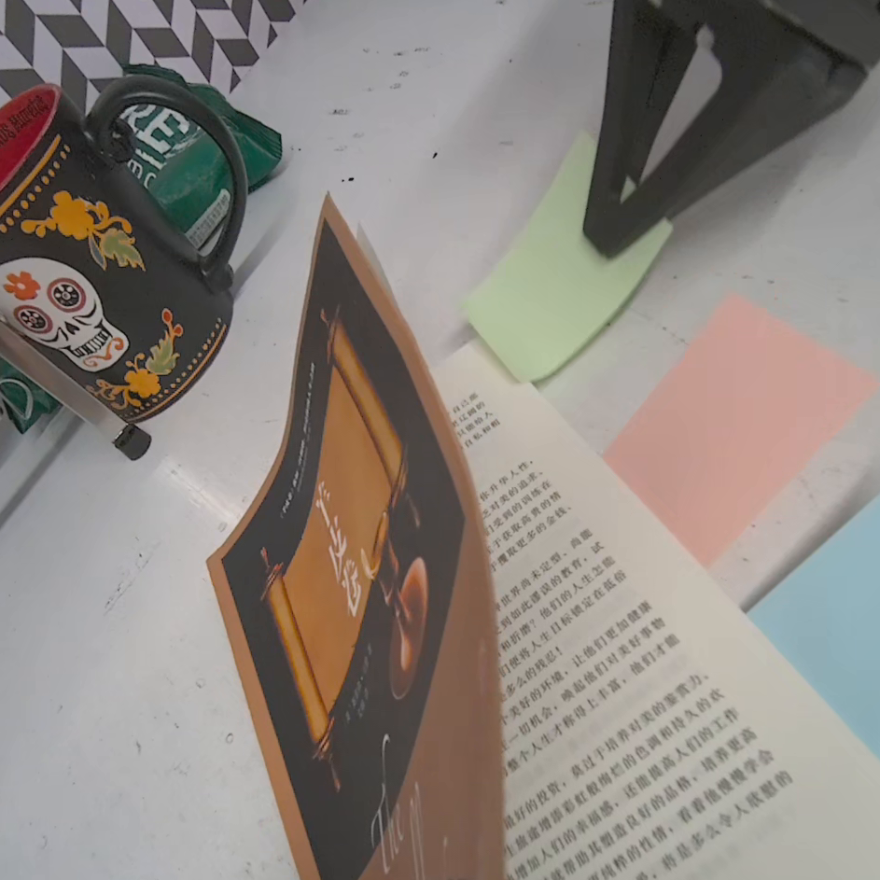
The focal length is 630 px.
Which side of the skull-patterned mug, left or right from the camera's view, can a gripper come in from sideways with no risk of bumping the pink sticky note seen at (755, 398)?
Left

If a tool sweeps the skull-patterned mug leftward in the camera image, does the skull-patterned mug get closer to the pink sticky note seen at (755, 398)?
No

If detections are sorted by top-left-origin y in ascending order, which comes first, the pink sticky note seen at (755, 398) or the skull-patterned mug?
The skull-patterned mug

